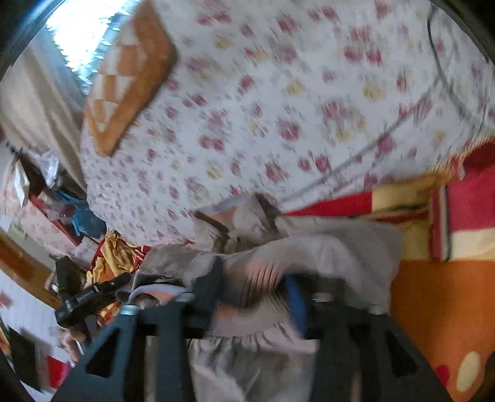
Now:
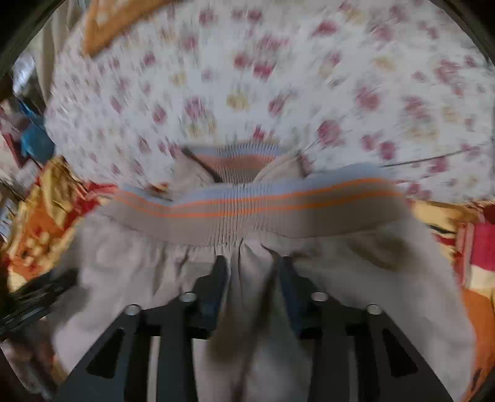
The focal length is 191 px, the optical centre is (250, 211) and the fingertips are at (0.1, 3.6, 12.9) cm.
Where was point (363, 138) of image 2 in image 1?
[298, 164]
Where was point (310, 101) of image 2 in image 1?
[252, 156]
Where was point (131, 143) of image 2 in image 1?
[163, 214]
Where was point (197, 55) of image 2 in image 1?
[179, 144]
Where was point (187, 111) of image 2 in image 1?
[188, 187]
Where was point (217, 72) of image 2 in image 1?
[195, 154]
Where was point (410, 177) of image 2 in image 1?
[359, 172]
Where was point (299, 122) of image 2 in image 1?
[252, 174]
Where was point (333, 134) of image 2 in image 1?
[276, 173]
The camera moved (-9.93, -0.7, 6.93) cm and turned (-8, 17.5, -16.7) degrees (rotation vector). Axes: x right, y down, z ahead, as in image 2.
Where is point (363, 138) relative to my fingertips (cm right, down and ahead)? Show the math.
Same point in image 1: (298, 164)
Lens distortion: too large to triangulate
Estimated depth ≈ 15.2 cm
Right of the camera ≈ 11.0 cm
Down from the camera ≈ -7.2 cm
Offset = (right, down, depth) − fingertips = (11.0, -7.2, 15.2) − (0.1, 3.6, 12.9) = (10.9, -10.8, 2.3) cm
Would the fingertips close on that exact spot? no
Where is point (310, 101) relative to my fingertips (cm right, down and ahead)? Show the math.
Same point in image 1: (252, 156)
Lens distortion: too large to triangulate
Estimated depth ≈ 15.6 cm
Right of the camera ≈ 5.8 cm
Down from the camera ≈ -10.6 cm
Offset = (right, down, depth) − fingertips = (5.8, -10.6, 15.6) − (0.1, 3.6, 12.9) = (5.7, -14.2, 2.7) cm
Would the fingertips close on that exact spot? no
